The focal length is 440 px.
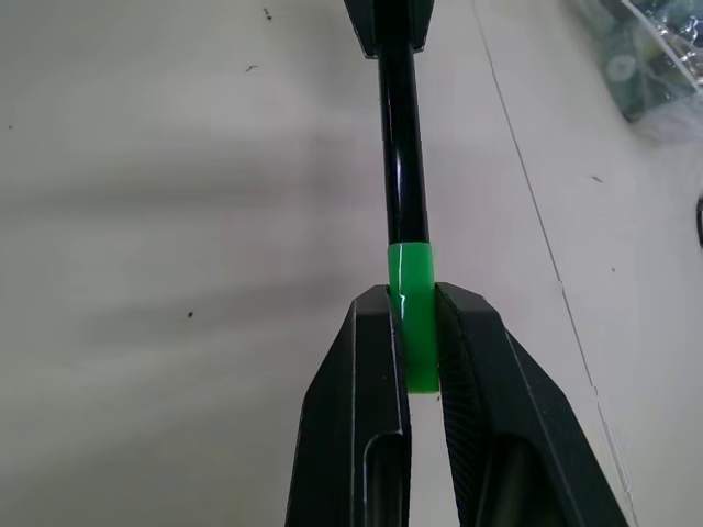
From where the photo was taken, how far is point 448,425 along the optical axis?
8.0cm

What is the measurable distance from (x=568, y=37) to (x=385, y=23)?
0.324m

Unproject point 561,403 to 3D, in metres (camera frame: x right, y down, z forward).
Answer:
(0.032, 0.021, 0.064)

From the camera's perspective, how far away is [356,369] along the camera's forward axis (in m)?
0.068

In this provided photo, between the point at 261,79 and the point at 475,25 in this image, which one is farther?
the point at 475,25

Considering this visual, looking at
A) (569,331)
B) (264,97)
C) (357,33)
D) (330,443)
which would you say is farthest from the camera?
(569,331)

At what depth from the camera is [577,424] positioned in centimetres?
6.1

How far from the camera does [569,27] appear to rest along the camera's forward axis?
367 millimetres

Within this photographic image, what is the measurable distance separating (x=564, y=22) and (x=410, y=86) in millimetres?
339

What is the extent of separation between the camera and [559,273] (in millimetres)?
279

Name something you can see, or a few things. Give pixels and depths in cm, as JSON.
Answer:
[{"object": "cap", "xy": [413, 287], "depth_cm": 9.7}]

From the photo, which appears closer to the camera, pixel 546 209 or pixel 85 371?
pixel 85 371

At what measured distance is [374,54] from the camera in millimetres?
123

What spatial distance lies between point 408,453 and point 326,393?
15mm

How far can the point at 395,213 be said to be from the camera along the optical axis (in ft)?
0.345

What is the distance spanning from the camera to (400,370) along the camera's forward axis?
0.222 ft

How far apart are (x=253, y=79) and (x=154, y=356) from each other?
127 millimetres

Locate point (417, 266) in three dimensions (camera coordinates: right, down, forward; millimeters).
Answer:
(16, 1, 98)
